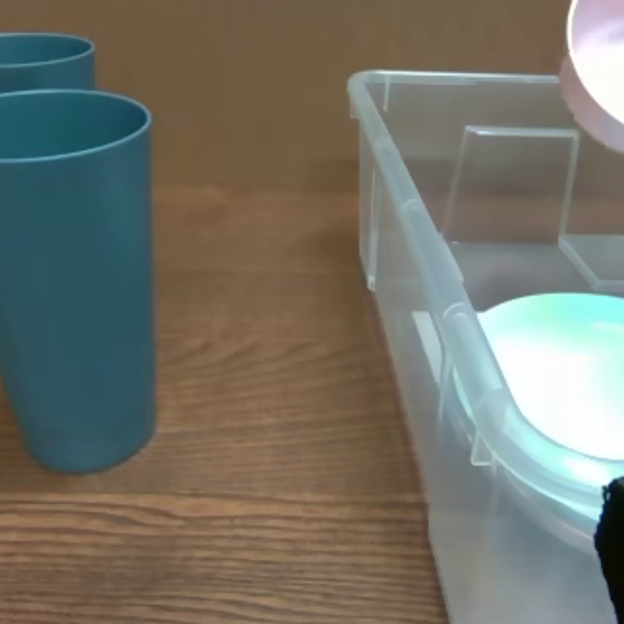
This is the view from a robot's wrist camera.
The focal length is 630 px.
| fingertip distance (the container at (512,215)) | 0.440 m |
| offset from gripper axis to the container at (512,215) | right by 0.168 m and down by 0.100 m |
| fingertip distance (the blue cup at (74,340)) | 0.188 m |
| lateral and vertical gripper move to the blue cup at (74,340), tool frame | left by 0.092 m and down by 0.065 m |
